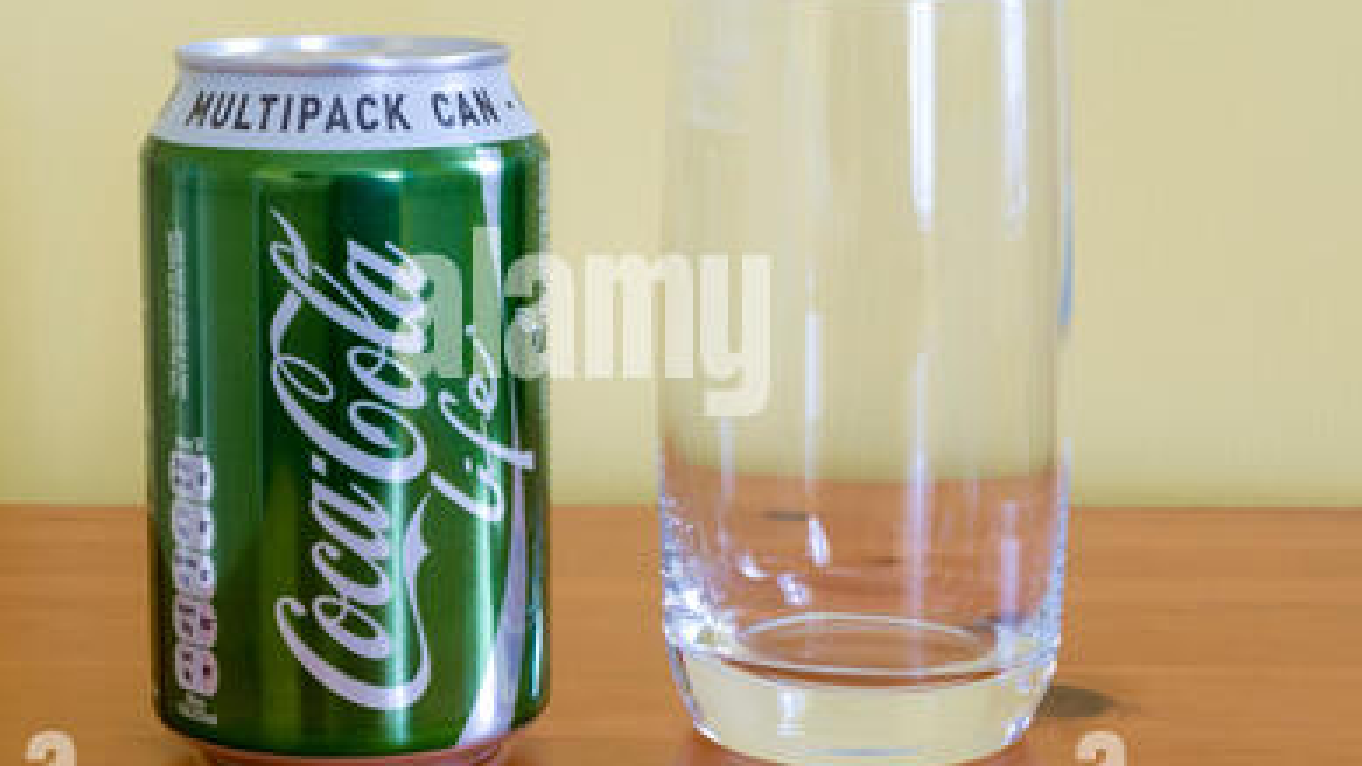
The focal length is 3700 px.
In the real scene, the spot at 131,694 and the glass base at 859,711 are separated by 13.3cm, point to point.
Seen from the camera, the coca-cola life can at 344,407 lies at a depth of 58.0cm.
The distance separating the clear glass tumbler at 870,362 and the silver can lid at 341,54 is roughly 10.2cm.
